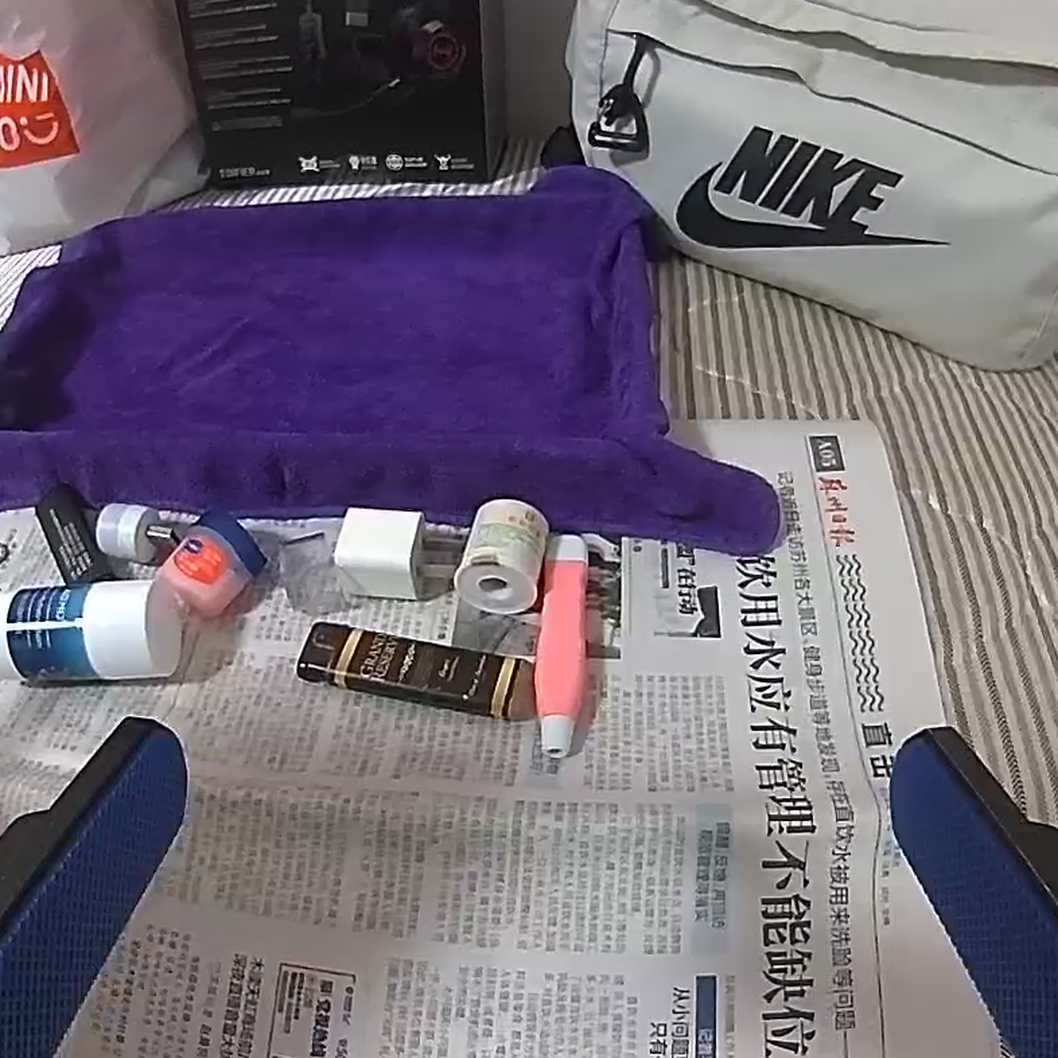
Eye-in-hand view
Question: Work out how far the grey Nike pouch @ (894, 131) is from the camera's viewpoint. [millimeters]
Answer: 354 mm

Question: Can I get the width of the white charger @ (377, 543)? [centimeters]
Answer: 3.2 cm

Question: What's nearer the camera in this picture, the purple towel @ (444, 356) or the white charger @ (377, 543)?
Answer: the white charger

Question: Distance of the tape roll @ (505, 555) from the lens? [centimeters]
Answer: 28.6 cm

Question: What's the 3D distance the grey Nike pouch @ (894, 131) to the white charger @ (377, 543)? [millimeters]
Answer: 309 mm

